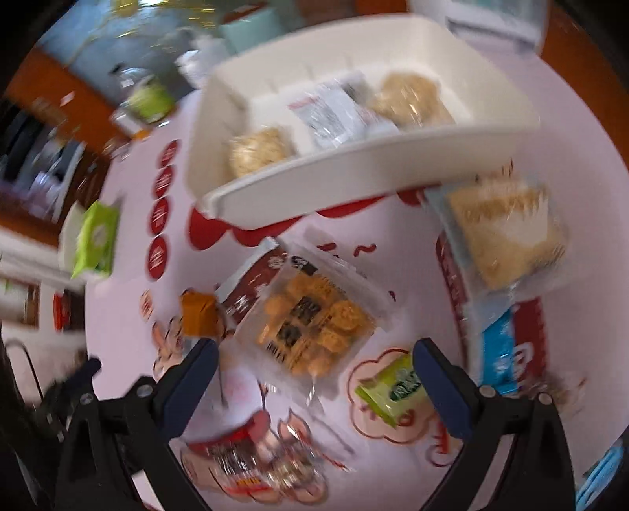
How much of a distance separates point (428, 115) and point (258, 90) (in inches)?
9.51

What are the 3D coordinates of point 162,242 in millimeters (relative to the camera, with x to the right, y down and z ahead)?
(-211, -39, 283)

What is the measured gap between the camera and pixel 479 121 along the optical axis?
0.188 m

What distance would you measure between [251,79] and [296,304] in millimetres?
318

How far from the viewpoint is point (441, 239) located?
0.621ft

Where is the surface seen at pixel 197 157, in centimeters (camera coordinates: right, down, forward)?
(-11.0, -10.6, 18.7)

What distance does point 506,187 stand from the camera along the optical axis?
0.522 feet

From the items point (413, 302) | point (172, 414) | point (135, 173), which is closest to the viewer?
point (172, 414)

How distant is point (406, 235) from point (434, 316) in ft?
0.244

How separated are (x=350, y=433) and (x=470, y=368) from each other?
11.6cm

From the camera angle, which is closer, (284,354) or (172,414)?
(172,414)

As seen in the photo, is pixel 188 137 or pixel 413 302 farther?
pixel 188 137

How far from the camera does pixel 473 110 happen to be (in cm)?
18.9

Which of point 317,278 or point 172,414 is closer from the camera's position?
point 172,414

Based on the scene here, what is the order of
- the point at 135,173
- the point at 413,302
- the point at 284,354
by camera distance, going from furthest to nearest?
the point at 135,173
the point at 413,302
the point at 284,354

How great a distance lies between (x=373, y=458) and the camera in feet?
0.539

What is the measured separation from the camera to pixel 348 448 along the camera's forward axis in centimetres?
17.3

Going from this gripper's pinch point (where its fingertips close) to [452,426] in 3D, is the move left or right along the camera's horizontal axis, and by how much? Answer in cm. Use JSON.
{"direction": "right", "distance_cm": 4.9}

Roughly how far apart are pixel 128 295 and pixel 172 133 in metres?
0.312

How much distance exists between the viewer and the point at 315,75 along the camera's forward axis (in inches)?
10.41

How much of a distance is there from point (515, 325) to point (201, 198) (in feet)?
0.989

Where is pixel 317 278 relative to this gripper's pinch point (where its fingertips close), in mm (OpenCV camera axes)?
(0, -31, 41)

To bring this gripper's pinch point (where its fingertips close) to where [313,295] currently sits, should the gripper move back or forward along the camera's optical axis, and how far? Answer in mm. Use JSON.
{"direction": "forward", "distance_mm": 37}

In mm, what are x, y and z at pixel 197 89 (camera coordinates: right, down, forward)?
(-263, -408, 376)

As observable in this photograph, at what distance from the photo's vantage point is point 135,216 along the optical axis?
0.322 metres

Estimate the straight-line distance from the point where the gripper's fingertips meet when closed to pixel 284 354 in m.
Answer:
0.049

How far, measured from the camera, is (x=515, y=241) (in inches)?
5.64
